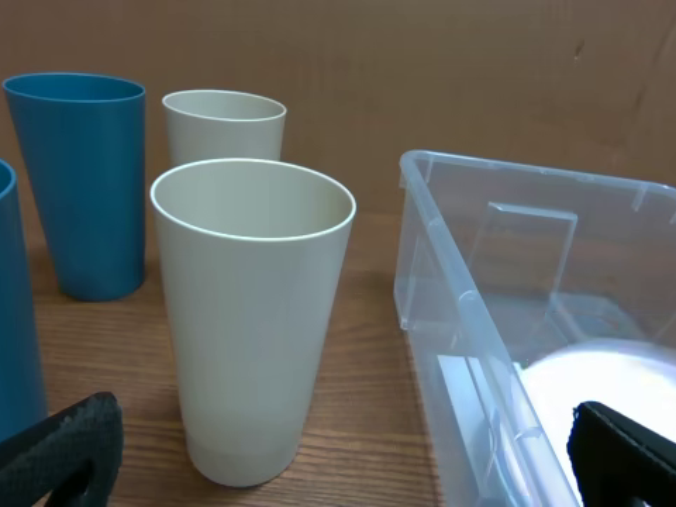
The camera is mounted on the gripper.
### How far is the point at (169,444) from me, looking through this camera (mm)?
278mm.

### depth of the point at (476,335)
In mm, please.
191mm.

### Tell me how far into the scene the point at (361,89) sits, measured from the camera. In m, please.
0.542m.

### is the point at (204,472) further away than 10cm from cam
Yes.

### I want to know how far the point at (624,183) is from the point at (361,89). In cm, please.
30.0cm.

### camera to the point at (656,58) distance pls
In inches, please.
20.8in.

